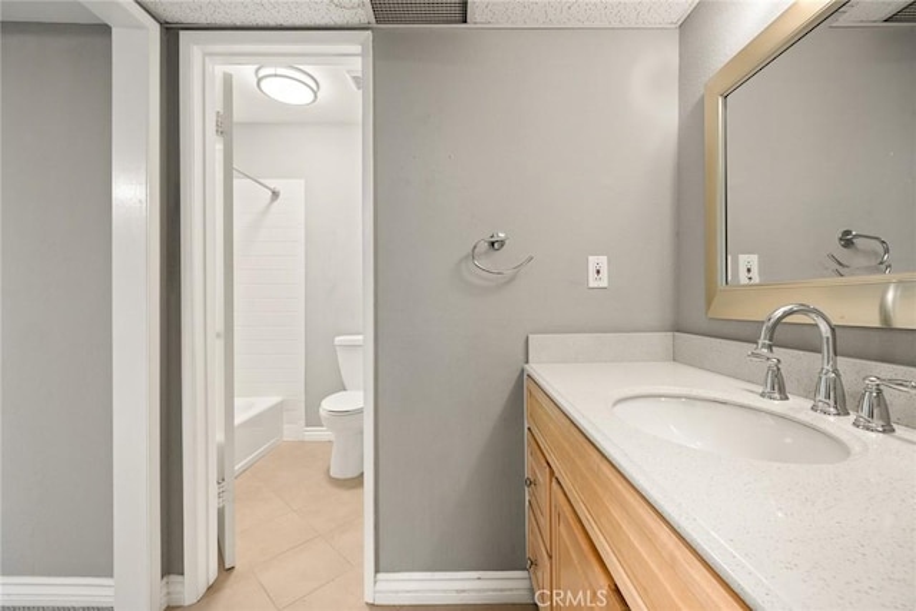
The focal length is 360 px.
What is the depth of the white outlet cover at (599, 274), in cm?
132.7
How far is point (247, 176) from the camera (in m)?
2.679
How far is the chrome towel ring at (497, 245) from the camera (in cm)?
131.4
